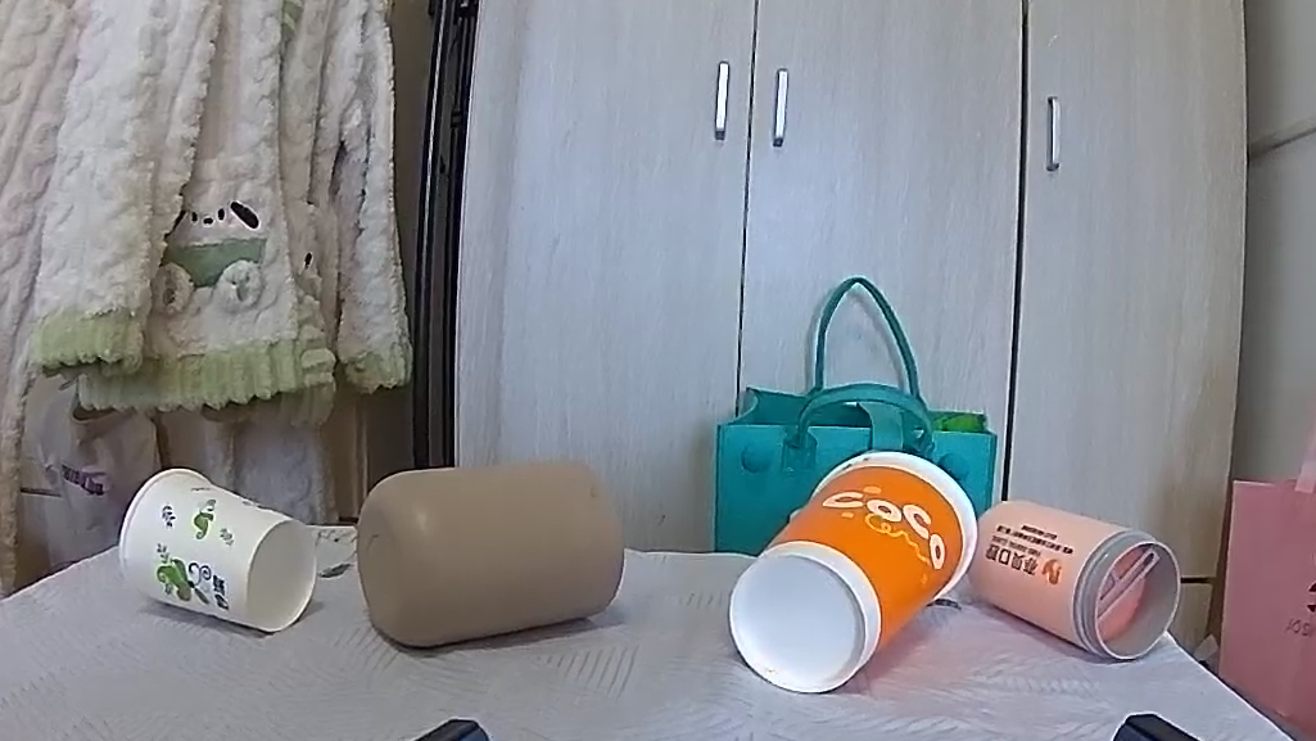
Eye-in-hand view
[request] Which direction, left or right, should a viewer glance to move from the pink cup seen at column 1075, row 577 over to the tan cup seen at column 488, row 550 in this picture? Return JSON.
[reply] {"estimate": "left"}
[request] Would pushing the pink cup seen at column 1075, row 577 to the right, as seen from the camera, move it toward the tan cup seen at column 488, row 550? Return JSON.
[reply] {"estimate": "no"}
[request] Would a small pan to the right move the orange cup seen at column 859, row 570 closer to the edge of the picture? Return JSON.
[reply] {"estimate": "no"}
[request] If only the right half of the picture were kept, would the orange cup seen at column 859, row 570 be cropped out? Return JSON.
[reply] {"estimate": "no"}
